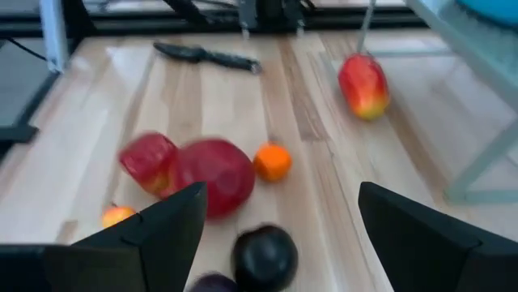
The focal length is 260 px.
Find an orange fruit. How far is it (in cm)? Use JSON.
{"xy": [272, 159], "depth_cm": 28.6}
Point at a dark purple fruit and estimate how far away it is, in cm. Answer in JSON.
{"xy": [265, 254], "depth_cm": 20.7}
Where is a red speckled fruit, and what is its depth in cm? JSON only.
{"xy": [362, 80], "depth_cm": 35.1}
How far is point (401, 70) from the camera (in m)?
0.451
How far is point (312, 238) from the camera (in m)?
0.261
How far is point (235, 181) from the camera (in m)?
0.230
